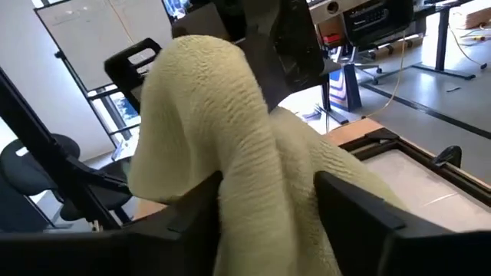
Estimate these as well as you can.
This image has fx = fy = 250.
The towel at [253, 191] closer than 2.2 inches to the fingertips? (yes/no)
yes
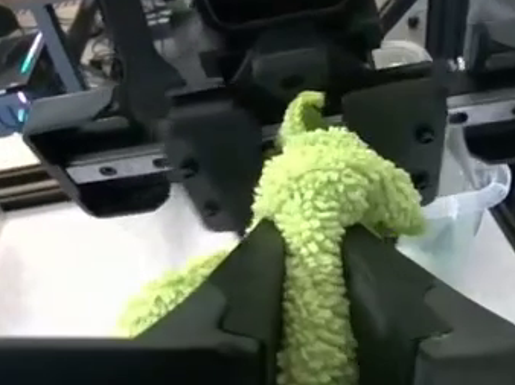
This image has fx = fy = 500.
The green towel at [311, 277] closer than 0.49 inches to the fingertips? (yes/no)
no
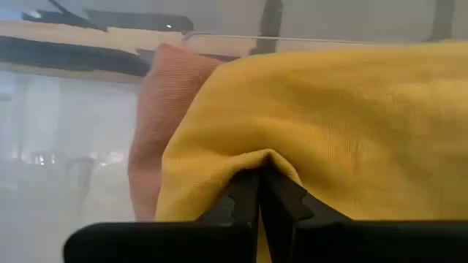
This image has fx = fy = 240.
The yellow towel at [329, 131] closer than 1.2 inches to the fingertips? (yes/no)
no
